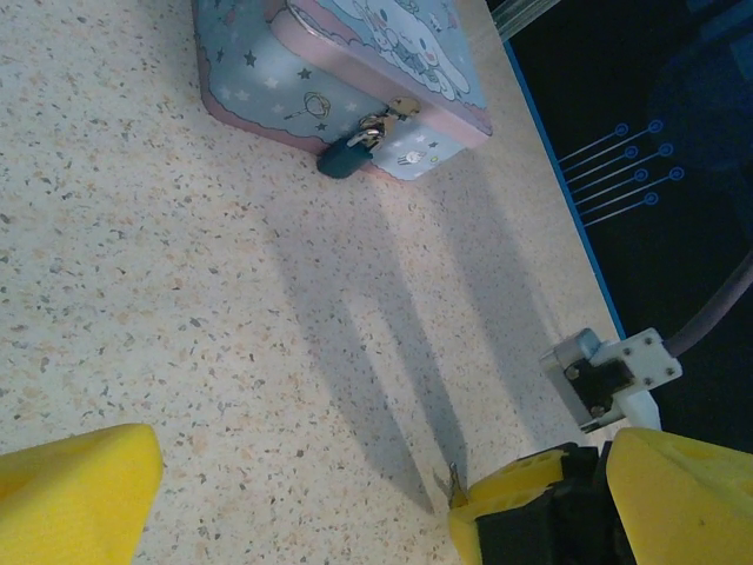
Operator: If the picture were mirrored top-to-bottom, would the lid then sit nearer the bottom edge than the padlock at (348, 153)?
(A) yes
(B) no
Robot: A
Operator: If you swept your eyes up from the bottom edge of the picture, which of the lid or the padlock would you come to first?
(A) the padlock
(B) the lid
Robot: A
